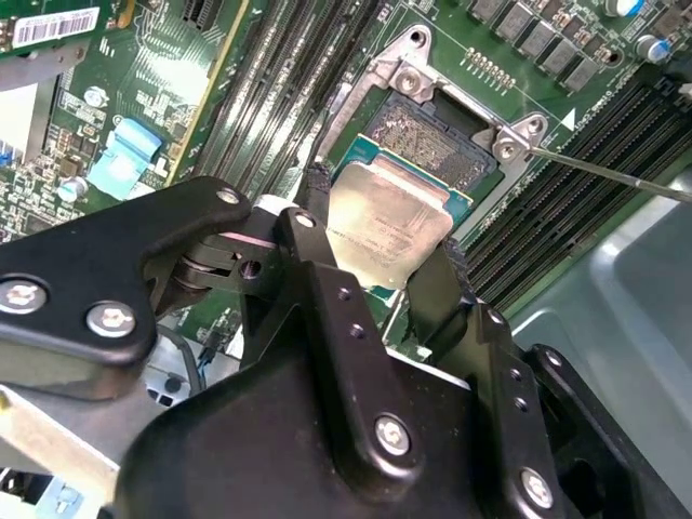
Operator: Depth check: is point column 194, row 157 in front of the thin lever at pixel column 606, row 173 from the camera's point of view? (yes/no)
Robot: no
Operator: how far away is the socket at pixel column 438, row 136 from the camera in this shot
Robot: The camera is 6.4 inches from the socket at pixel column 438, row 136.
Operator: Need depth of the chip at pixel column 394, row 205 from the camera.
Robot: About 5.5 inches from the camera.
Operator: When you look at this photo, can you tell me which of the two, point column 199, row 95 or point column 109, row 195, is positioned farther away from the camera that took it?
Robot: The farther one is point column 109, row 195.
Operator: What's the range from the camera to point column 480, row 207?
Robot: That's 7.2 inches.
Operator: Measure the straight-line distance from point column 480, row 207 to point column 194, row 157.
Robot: About 4.6 inches, straight-line.
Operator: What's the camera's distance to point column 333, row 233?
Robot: It's roughly 5.8 inches from the lens.
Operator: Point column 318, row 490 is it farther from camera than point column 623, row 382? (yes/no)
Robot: no
